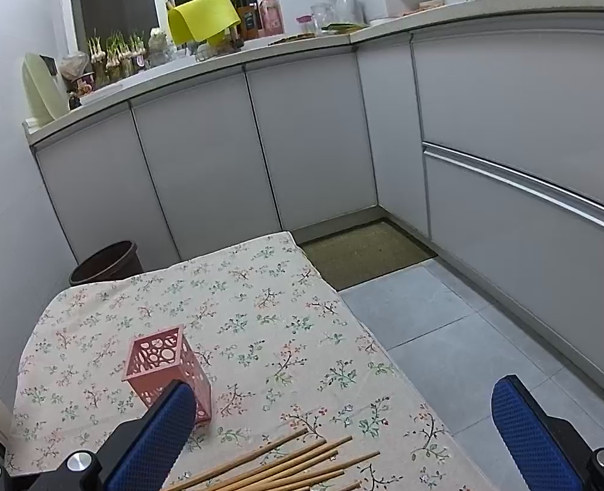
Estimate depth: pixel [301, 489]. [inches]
It's roughly 11.8 in from the lens.
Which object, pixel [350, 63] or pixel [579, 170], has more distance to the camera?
I'd go with pixel [350, 63].
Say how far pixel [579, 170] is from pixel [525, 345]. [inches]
I'd say 18.3 in.
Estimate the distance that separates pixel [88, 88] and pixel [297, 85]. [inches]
They're about 41.5 in apart.
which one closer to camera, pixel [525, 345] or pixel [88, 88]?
Pixel [525, 345], by the look of it.
